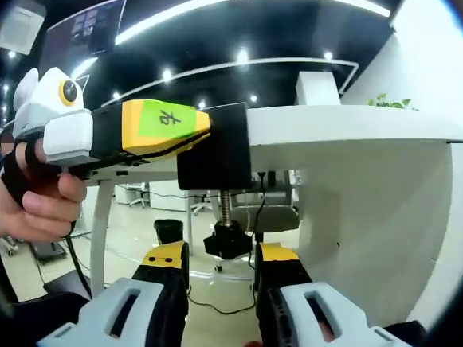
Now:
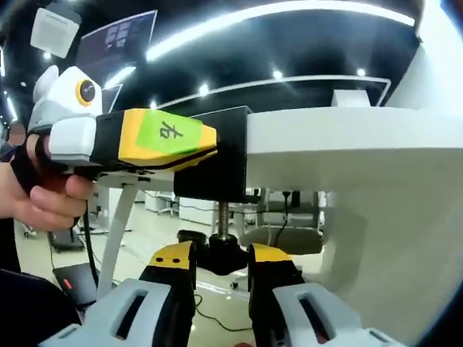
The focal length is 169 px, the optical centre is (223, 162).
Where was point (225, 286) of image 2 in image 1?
[209, 271]
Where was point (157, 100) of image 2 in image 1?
[121, 88]
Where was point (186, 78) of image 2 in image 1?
[150, 64]
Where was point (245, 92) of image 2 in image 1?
[208, 76]
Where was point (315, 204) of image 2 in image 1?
[287, 182]
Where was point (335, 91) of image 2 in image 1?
[301, 73]
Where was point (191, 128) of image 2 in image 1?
moved
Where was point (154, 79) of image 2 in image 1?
[120, 67]
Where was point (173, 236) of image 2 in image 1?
[149, 227]
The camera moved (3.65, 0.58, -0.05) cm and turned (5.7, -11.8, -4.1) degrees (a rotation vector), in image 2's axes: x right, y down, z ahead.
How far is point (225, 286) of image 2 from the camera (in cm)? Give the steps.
Same point in image 1: (209, 271)
Lens distortion: too large to triangulate
Estimated depth ≈ 100.8 cm
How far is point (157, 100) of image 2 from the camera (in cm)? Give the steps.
Same point in image 1: (121, 88)
Lens distortion: too large to triangulate
Estimated depth ≈ 401.6 cm
